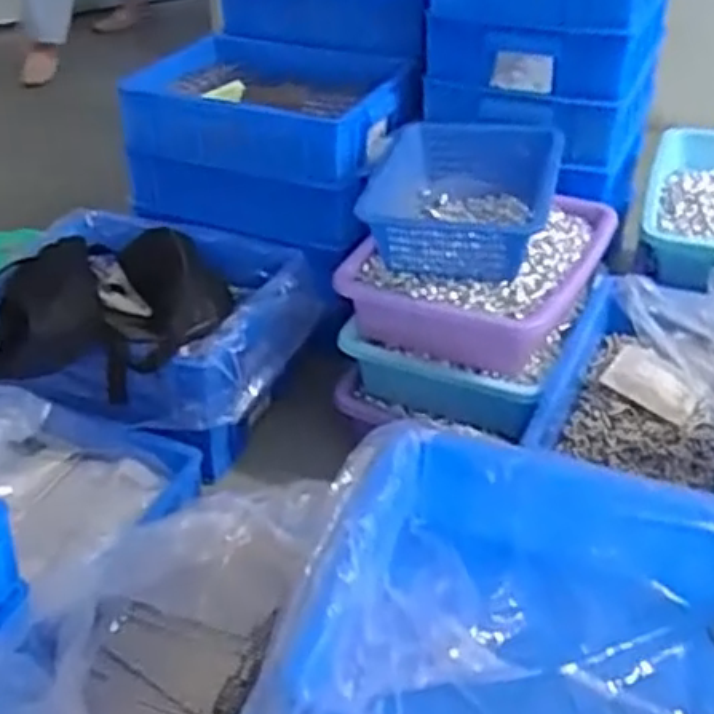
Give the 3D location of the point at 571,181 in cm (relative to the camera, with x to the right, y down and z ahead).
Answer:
(30.6, -25.4, 130.5)

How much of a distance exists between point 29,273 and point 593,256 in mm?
773

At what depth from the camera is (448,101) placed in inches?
52.90

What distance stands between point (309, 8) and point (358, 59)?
0.540 ft

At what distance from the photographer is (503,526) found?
883 mm

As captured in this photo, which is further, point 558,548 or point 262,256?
point 262,256

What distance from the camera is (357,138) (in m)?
1.337

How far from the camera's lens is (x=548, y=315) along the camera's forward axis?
1114mm

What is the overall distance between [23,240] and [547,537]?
100.6 cm

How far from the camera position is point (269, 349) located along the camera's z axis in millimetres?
1236

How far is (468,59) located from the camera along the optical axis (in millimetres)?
1307

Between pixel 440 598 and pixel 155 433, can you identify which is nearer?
pixel 440 598

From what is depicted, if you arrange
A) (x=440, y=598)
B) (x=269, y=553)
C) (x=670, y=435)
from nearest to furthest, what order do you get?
(x=440, y=598)
(x=269, y=553)
(x=670, y=435)

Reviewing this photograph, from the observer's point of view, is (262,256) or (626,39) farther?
(262,256)

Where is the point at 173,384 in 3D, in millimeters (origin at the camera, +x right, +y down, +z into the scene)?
(-237, 35, 1155)

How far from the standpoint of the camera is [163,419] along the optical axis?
3.840 ft

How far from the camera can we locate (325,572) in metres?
0.728

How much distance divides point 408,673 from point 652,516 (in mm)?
254

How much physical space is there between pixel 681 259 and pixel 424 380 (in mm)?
430

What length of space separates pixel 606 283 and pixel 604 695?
68.9 centimetres

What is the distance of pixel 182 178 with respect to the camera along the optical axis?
1.426 meters

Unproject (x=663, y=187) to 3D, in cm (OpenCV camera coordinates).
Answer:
(47.4, -26.5, 142.2)

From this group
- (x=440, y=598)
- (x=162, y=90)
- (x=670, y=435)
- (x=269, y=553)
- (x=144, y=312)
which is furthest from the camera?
(x=162, y=90)
